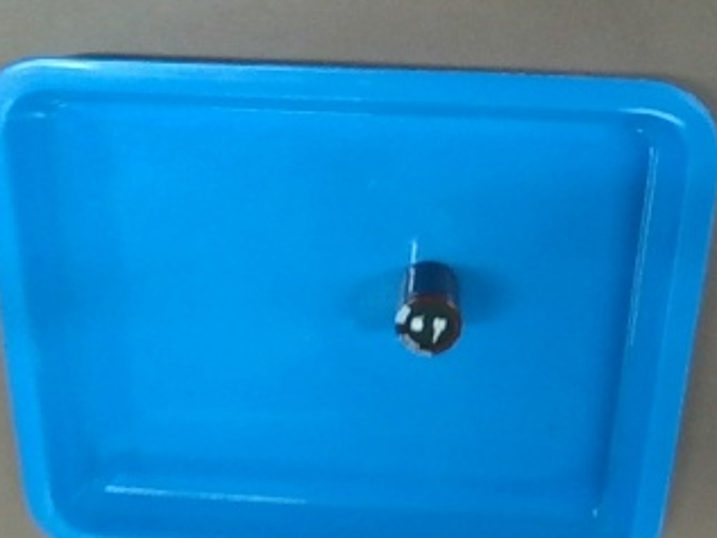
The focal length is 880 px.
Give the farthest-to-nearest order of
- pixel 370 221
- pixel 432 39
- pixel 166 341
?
1. pixel 166 341
2. pixel 370 221
3. pixel 432 39

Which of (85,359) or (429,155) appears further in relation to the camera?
(85,359)

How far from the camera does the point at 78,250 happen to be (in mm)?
443

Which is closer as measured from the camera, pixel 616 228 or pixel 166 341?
pixel 616 228

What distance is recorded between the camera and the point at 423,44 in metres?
0.397

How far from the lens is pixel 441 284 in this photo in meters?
0.403

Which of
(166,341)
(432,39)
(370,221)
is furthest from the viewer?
(166,341)

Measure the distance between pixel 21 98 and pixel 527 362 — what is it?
269 millimetres

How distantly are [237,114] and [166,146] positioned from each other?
1.47 inches

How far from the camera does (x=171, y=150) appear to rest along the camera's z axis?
42.2 cm

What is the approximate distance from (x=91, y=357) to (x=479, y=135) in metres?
0.228

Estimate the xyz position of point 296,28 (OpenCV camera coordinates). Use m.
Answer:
(-0.028, -0.108, 0.400)

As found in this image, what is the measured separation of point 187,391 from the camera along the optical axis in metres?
0.464

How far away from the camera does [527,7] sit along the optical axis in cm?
38.9

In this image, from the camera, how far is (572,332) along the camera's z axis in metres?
0.436

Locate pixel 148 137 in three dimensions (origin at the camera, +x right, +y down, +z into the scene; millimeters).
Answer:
(-98, -62, 421)

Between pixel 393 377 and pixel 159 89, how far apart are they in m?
0.181

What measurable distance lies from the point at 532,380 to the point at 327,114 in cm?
16.8

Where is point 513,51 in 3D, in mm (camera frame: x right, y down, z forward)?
(70, -98, 395)

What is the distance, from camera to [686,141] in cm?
37.5

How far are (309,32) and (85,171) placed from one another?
12.7 centimetres

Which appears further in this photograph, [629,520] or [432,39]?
[629,520]

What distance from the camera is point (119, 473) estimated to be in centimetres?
48.2
